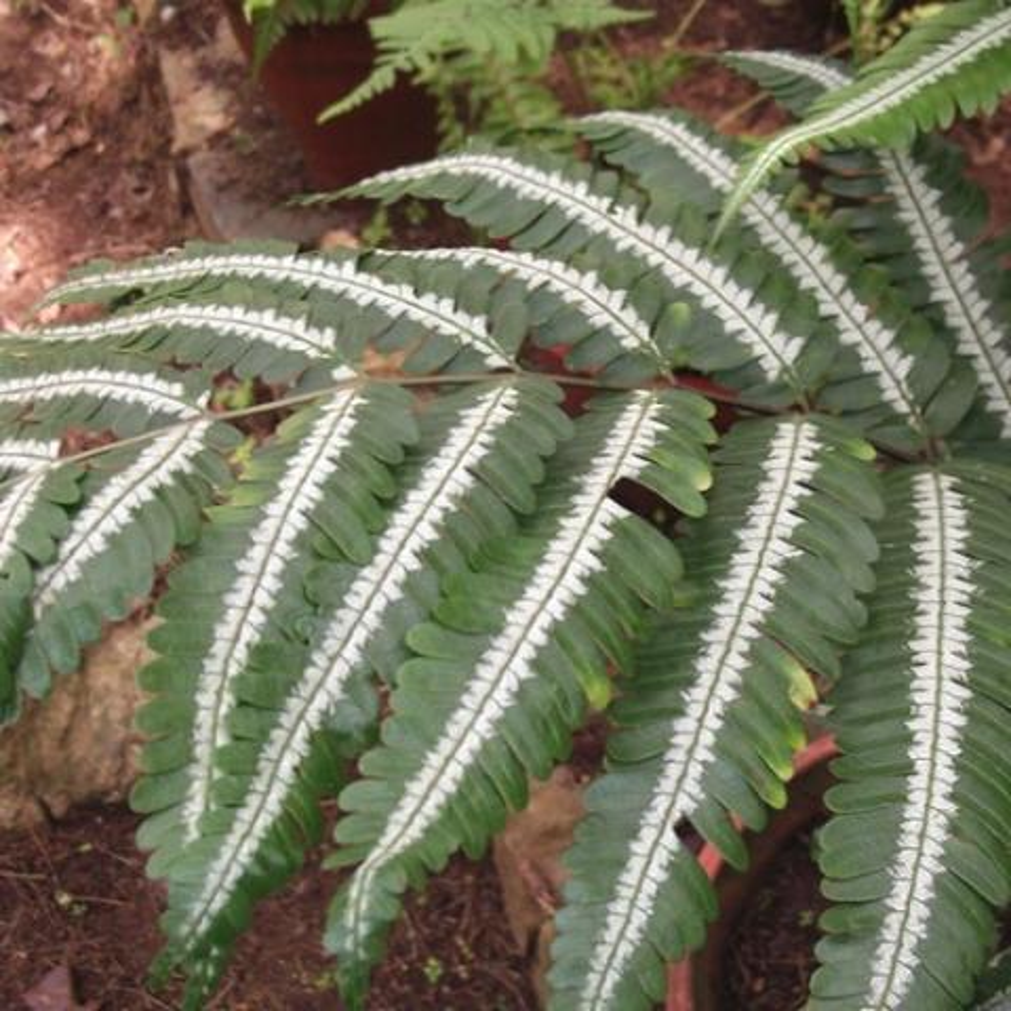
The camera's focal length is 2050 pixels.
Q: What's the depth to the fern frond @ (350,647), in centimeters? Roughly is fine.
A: About 55 cm
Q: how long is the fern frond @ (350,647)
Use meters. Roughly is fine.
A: About 0.18 m
